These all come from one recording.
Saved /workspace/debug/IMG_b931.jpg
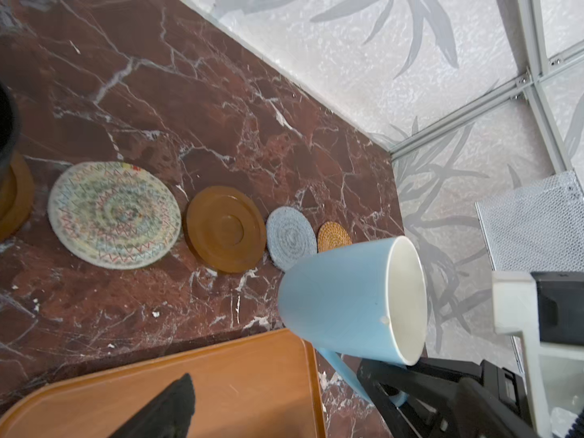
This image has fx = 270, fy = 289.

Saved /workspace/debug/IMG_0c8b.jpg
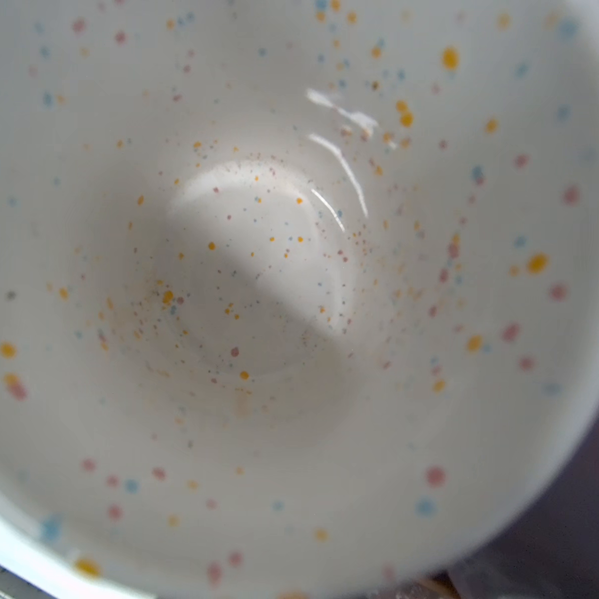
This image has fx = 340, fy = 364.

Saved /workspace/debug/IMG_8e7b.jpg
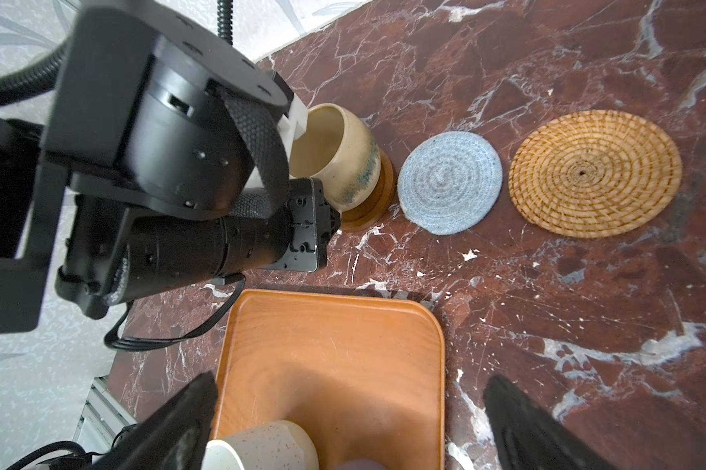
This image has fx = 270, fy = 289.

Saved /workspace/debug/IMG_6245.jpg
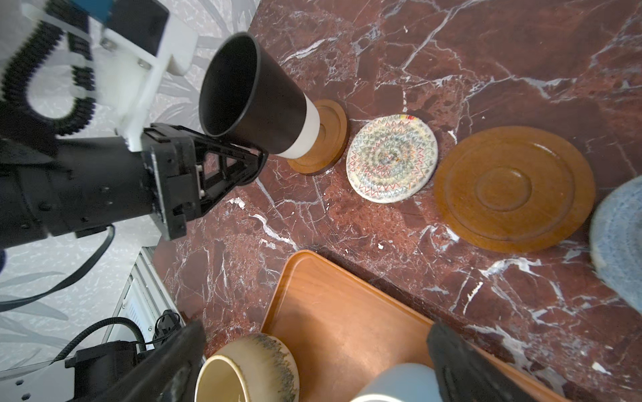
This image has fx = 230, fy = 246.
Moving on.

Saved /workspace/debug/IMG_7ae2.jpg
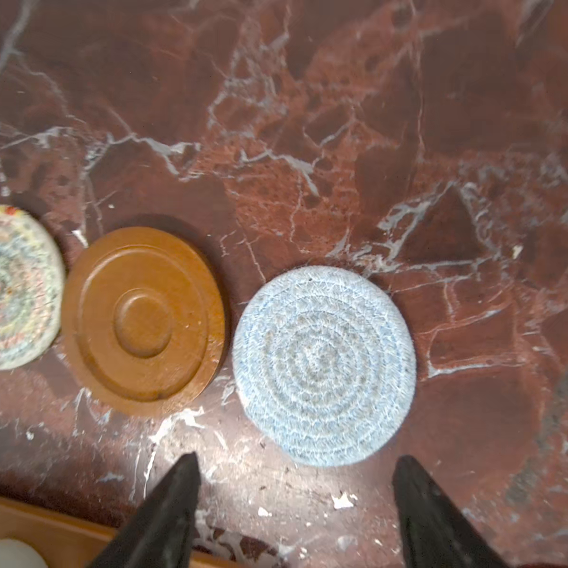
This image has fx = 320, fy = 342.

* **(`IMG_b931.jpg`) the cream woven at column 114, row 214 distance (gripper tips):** 27.4 cm.
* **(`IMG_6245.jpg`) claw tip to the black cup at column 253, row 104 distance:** 16.2 cm.
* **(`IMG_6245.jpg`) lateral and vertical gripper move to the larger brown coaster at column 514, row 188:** 18.3 cm to the right, then 0.7 cm up.
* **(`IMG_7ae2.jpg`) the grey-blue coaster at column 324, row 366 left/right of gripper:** Right.
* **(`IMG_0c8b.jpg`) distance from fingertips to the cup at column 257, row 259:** 6.8 cm.
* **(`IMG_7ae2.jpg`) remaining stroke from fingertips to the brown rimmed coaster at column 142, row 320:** 11.0 cm.
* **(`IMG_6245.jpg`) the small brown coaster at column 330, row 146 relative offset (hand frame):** 2.8 cm to the right, then 1.0 cm up, then 25.4 cm forward.
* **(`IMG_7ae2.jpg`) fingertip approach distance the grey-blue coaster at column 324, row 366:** 8.2 cm.
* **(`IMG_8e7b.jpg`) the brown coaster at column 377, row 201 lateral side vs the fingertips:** Right.
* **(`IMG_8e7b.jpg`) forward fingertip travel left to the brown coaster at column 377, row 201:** 23.6 cm.
